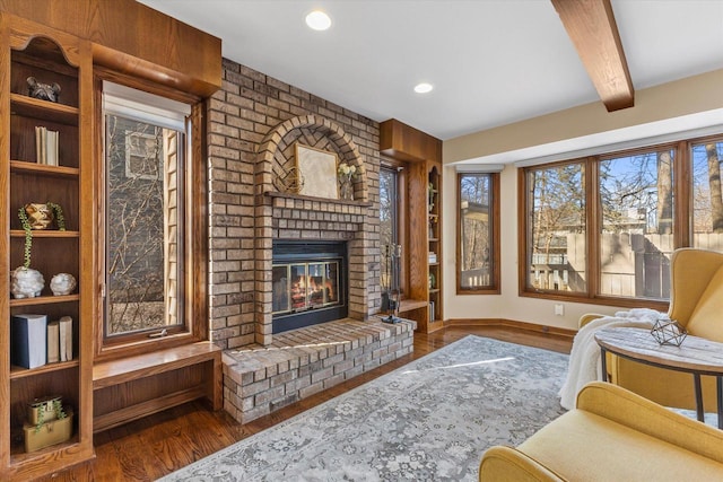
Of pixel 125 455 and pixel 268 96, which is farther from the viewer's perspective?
pixel 268 96

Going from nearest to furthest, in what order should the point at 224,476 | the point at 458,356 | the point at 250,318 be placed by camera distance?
the point at 224,476 → the point at 250,318 → the point at 458,356

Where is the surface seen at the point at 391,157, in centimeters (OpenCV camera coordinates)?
(37, -105, 425)

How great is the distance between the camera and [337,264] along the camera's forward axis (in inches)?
145

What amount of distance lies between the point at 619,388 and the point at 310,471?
1.45 meters

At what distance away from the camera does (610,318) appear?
2490 mm

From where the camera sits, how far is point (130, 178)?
2.34 metres

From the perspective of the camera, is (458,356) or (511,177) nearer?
(458,356)

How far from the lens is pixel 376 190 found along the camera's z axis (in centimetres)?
385

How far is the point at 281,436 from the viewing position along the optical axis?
6.66 ft

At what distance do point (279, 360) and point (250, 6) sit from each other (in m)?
2.30

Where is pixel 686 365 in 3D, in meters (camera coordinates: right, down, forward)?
(1.53, 0.58, 1.59)

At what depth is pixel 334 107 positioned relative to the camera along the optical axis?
3445mm

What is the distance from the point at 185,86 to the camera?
2.40m

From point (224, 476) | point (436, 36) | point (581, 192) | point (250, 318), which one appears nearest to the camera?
point (224, 476)

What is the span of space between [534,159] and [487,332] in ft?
7.61

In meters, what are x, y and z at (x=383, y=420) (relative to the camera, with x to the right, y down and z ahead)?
(0.14, 1.16, 2.19)

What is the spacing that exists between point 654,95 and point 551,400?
9.27ft

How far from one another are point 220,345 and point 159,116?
5.70 ft

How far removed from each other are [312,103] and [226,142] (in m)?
1.01

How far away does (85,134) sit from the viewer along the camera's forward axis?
1.81 m

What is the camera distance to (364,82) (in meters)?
2.98
